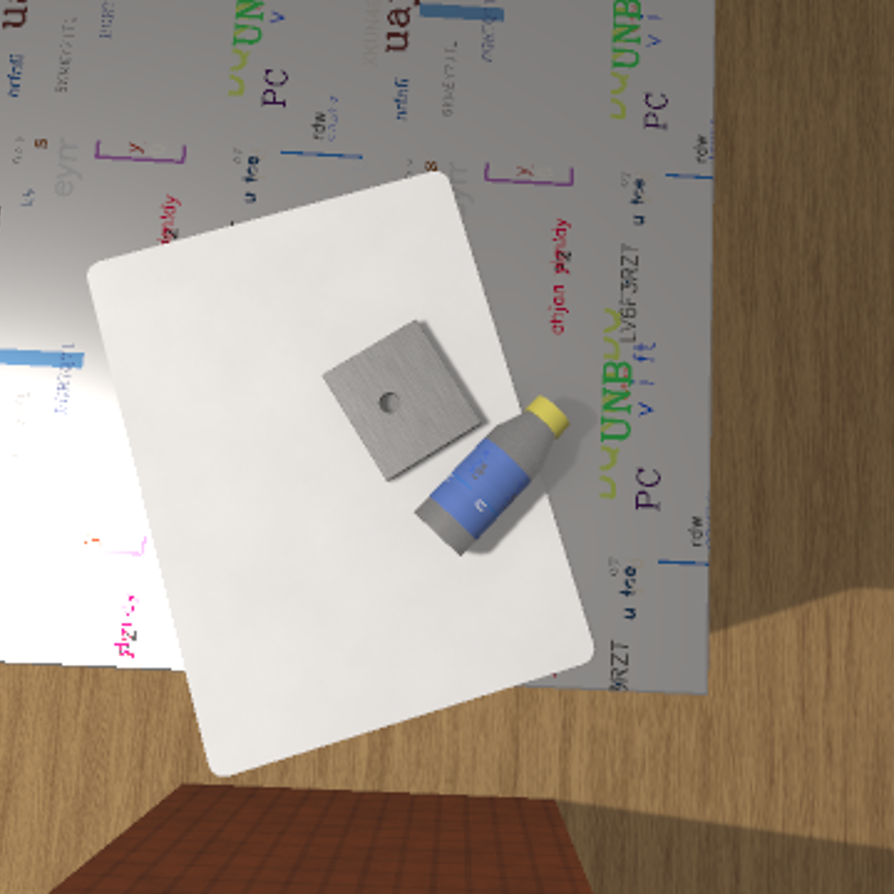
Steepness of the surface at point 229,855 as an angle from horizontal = 90°
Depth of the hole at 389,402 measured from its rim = 8 millimeters
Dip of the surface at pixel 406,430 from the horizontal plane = 0°
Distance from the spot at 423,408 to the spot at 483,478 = 75 millimeters
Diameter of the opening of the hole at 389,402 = 15 millimeters
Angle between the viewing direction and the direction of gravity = 8°
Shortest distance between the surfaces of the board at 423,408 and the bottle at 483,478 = 13 millimeters
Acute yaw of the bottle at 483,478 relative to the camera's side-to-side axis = 47°
